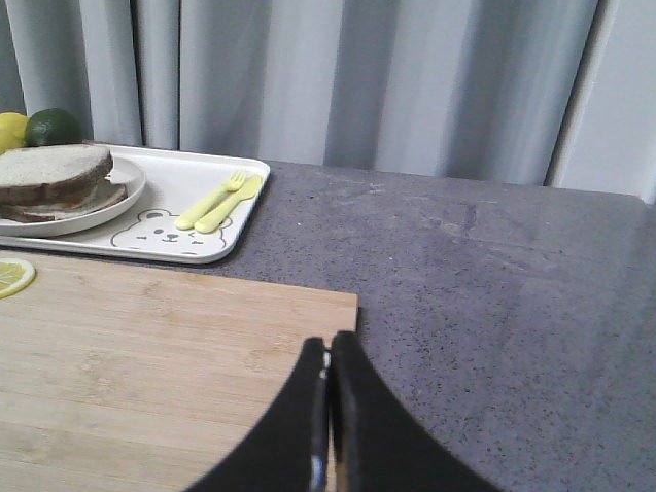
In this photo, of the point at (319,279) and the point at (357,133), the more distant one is the point at (357,133).
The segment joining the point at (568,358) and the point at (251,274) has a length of 0.28 m.
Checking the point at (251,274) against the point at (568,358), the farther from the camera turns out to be the point at (251,274).
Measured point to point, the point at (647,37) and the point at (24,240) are 0.73 m apart.
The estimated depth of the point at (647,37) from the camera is 0.62 m.
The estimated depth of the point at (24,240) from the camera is 0.49 m.
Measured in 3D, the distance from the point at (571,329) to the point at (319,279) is 0.23 m.
